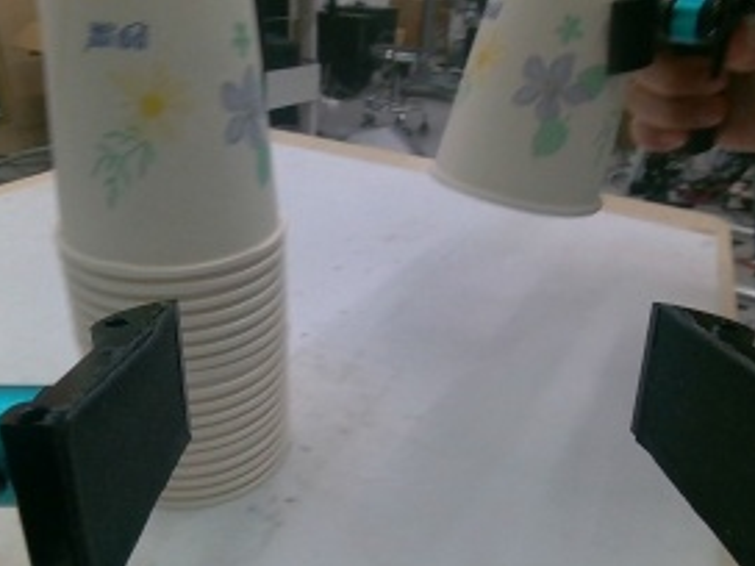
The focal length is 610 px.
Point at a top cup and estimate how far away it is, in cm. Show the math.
Location: (156, 73)
Endpoints: (54, 137), (264, 118)
Span in pixels = √((264 - 54)² + (137 - 118)²) = 211 px
True span ≈ 5.6 cm
Distance from the camera = focal length × true span / span in pixels = 610 × 5.6 / 211 = 16.2 cm
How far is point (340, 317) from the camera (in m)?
0.34
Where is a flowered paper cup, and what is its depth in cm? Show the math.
Location: (531, 129)
Endpoints: (463, 80), (617, 117)
Span in pixels = √((617 - 463)² + (117 - 80)²) = 158 px
True span ≈ 5.6 cm
Distance from the camera = focal length × true span / span in pixels = 610 × 5.6 / 158 = 21.6 cm
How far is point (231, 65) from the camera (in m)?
0.16
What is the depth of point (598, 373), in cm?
30.4
